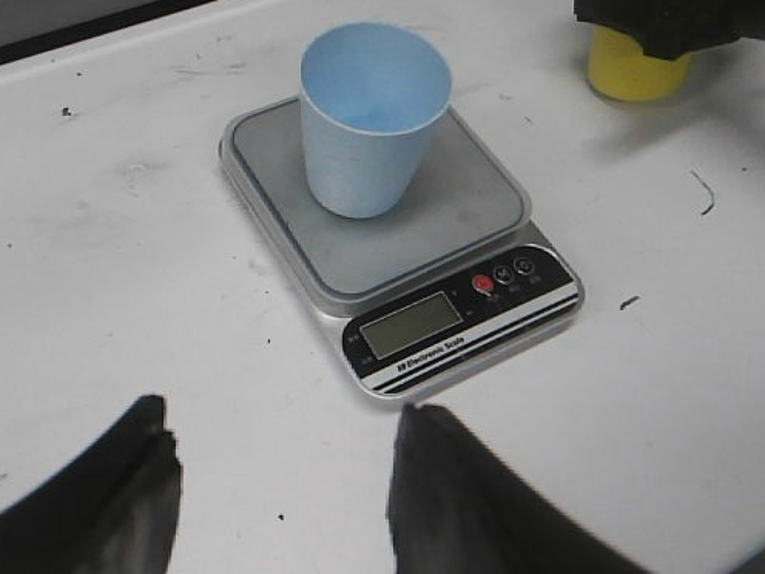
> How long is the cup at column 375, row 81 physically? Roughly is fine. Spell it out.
One hundred millimetres
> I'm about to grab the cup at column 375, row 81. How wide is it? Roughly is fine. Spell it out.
Sixty-four millimetres
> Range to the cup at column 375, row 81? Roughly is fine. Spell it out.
Four hundred six millimetres
